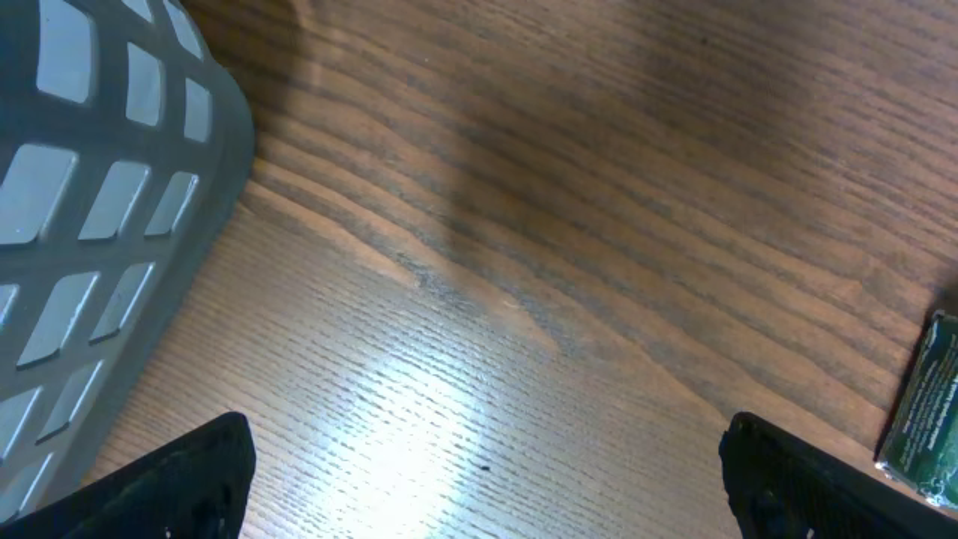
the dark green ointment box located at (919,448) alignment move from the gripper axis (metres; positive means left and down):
(-0.156, 0.060)
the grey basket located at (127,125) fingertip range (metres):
0.115
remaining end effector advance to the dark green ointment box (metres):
0.056
